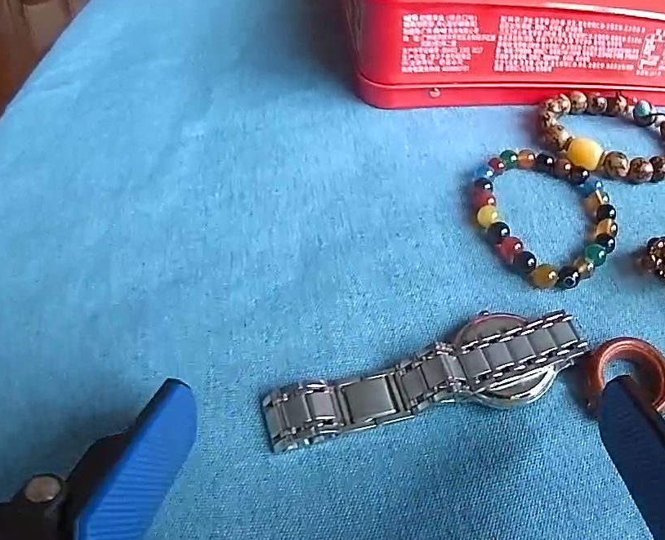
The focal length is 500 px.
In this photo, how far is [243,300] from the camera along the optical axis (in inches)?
6.35

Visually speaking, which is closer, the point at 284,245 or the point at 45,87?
the point at 284,245

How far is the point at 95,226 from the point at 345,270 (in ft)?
0.344

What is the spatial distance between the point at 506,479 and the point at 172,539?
0.288 ft

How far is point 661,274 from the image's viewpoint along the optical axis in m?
0.144

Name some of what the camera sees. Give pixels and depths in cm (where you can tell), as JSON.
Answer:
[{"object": "red ring", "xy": [635, 377]}, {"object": "multicolour bracelet", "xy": [541, 217]}, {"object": "steel watch", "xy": [422, 389], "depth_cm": 13.0}, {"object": "brown bracelet", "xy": [618, 148]}, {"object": "open red tin", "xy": [553, 42], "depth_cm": 19.9}, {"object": "blue-covered table", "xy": [192, 189], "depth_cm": 19.9}]

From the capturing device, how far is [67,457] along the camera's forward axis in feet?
0.416

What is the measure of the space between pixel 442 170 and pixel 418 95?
1.90 inches

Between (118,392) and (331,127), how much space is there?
14.4 centimetres

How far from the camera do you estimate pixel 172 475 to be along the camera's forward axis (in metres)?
0.102

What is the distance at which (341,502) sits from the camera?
0.388 feet

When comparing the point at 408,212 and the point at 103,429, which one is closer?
the point at 103,429

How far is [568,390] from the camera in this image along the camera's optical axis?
0.433ft

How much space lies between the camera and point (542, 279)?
6.05 inches

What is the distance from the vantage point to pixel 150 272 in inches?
6.74

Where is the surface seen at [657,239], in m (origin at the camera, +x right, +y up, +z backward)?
(0.115, 0.009, -0.152)

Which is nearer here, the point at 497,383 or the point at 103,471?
the point at 103,471

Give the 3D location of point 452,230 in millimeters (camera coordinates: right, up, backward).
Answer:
(43, 14, -175)
